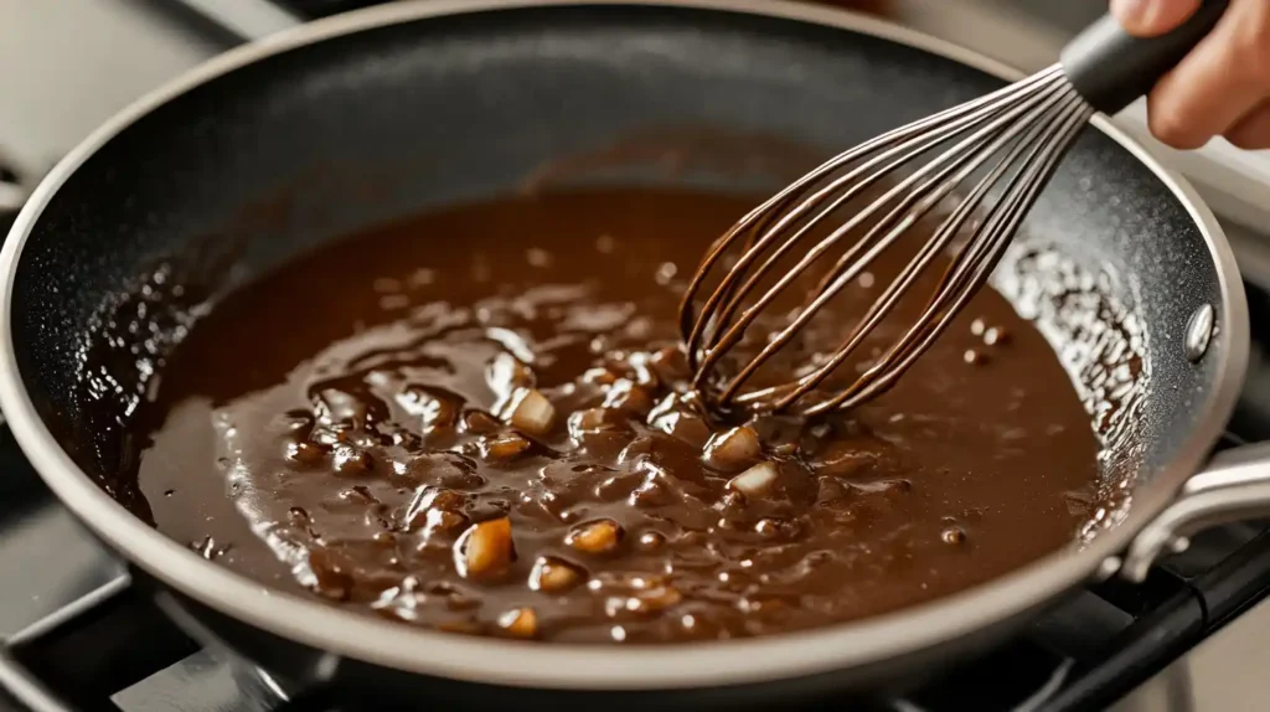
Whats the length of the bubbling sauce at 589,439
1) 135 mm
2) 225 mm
2
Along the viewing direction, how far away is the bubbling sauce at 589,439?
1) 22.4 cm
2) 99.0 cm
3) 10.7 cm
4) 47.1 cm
4
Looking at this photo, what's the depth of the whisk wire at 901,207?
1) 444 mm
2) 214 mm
1
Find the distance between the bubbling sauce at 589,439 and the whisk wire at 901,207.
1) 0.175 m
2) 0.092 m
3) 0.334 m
2
